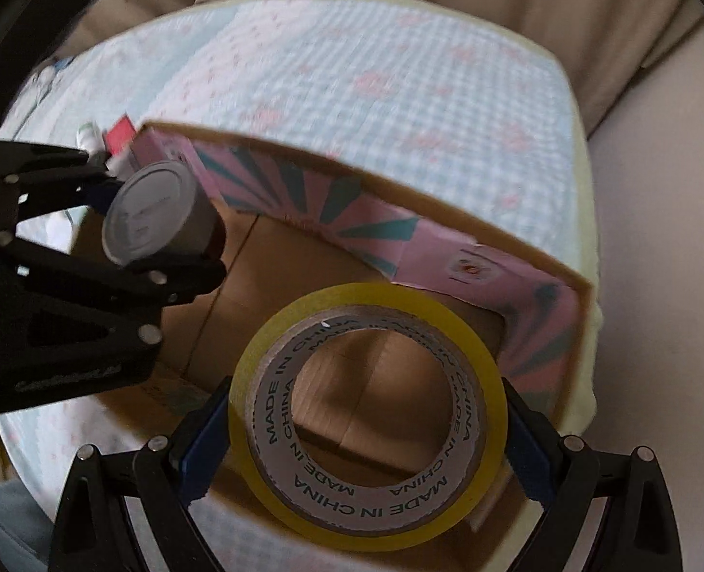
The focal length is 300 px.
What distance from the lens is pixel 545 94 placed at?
265mm

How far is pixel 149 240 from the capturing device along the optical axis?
104 millimetres

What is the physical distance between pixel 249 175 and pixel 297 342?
12.5cm

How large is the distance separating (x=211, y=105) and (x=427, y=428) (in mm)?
402

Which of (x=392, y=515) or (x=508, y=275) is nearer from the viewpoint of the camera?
(x=392, y=515)

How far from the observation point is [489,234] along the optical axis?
125mm

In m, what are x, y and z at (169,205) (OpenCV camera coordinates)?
(-0.081, -0.036, 0.109)

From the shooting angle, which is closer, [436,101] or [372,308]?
[372,308]

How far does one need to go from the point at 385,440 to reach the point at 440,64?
0.406m

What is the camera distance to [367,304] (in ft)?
0.314

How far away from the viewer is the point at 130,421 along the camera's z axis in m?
0.112

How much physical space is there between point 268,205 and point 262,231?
32mm

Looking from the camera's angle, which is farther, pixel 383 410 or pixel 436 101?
pixel 436 101

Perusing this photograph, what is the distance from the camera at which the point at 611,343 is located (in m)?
0.318

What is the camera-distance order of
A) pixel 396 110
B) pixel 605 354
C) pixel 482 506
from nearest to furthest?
pixel 482 506, pixel 396 110, pixel 605 354

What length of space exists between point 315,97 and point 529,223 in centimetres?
24.9

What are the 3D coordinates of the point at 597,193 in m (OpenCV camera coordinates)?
(0.499, -0.197, 0.425)

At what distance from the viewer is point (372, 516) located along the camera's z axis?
0.083 m

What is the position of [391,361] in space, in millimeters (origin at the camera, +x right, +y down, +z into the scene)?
(28, 54, 204)

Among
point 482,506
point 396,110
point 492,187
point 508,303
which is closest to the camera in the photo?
point 482,506

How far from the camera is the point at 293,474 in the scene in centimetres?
9.5

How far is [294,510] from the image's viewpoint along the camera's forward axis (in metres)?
0.079

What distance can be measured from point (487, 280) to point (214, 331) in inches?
7.84
